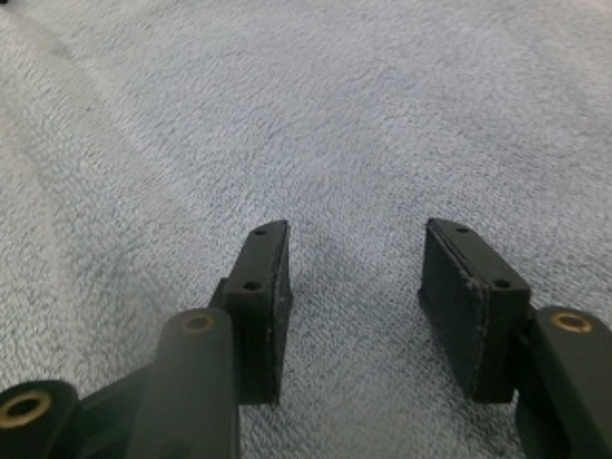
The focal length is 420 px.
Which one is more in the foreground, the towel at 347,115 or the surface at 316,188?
the surface at 316,188
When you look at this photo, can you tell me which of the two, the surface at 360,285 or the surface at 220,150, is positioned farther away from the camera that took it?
the surface at 220,150
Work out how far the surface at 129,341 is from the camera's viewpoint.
107 mm
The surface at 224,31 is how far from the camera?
212 mm
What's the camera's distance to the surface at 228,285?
74 mm
